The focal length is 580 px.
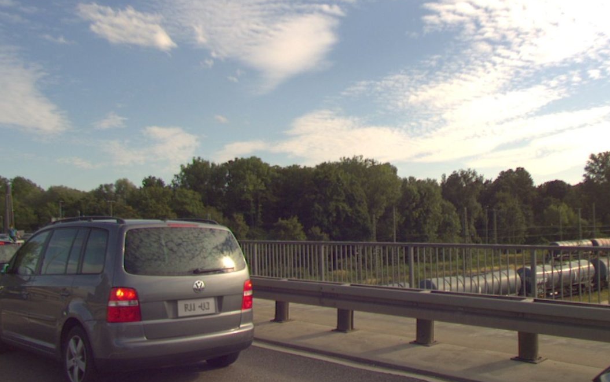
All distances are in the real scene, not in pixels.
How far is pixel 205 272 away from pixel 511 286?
215 inches

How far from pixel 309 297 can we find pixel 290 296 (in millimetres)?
401

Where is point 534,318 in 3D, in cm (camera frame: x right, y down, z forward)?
(2205, 1191, 5380)

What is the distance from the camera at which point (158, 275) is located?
5337 mm

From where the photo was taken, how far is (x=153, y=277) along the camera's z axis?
526 centimetres

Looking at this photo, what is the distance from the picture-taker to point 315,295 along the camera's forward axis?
25.5 feet

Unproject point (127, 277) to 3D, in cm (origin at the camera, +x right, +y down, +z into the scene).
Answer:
(-156, 74, 517)

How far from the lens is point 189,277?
5.36m

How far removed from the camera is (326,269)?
38.8ft

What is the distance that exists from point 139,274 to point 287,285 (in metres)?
3.22

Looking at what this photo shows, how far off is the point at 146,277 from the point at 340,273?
6.64 meters

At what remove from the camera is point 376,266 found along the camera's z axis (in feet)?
35.7

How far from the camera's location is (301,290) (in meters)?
8.00

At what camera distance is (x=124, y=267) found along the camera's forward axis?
206 inches

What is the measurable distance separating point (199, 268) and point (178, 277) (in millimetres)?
226

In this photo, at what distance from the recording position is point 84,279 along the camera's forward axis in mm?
5375

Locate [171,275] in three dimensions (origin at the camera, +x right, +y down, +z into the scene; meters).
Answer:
(-1.22, 0.75, 5.39)
